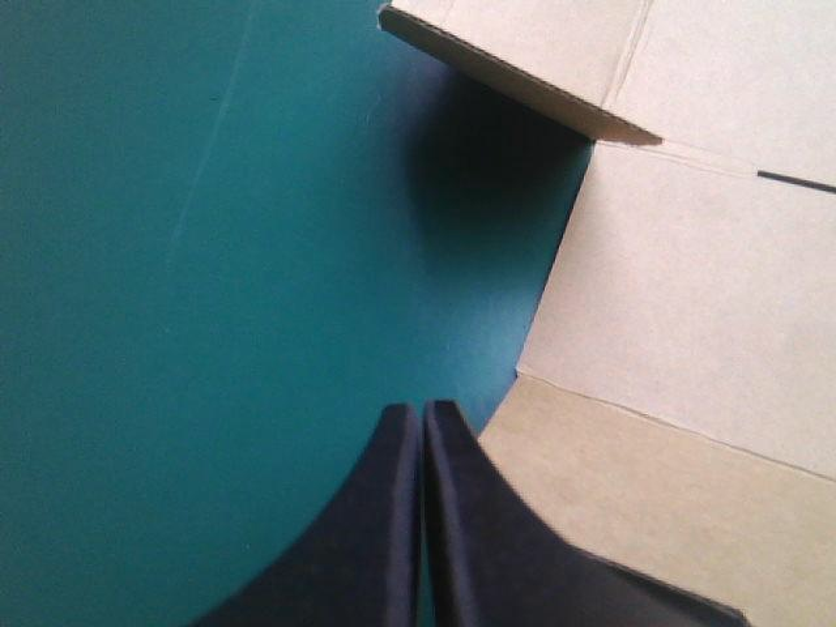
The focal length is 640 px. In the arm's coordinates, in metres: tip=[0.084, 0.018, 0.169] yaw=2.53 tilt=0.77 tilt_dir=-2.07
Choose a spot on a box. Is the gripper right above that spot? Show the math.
Box: at (692, 299)
Spot straight below the gripper: (452, 494)
Gap right in the image ≈ 0.084 m
Gap up in the image ≈ 0.060 m
Image right, in the arm's axes = (cos(yaw), sin(yaw)) = (cos(2.53), sin(2.53)) = (-0.819, 0.574)
Image up, in the arm's axes = (-sin(yaw), cos(yaw)) = (-0.574, -0.819)
Move = gap right × image right + gap up × image up = 0.084 × (-0.819, 0.574) + 0.060 × (-0.574, -0.819) = (-0.103, -0.001) m
Goal = tip + move = (0.084, 0.018) + (-0.103, -0.001) = (-0.019, 0.017) m
Length of the move = √((-0.103)² + (-0.001)²) = 0.103 m
Lined up (within 0.02 m)? 0.103 ≥ 0.02, so no
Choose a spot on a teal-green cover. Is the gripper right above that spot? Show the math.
Teal-green cover: at (196, 263)
Spot straight below the gripper: (452, 494)
Gap right in the image ≈ -0.098 m
Gap up in the image ≈ 0.091 m
Image right, in the arm's axes = (cos(yaw), sin(yaw)) = (cos(2.53), sin(2.53)) = (-0.819, 0.574)
Image up, in the arm's axes = (-sin(yaw), cos(yaw)) = (-0.574, -0.819)
Move = gap right × image right + gap up × image up = -0.098 × (-0.819, 0.574) + 0.091 × (-0.574, -0.819) = (0.028, -0.131) m
Goal = tip + move = (0.084, 0.018) + (0.028, -0.131) = (0.112, -0.113) m
Length of the move = √(0.028² + (-0.131)²) = 0.134 m
Lined up (within 0.02 m)? 0.134 ≥ 0.02, so no
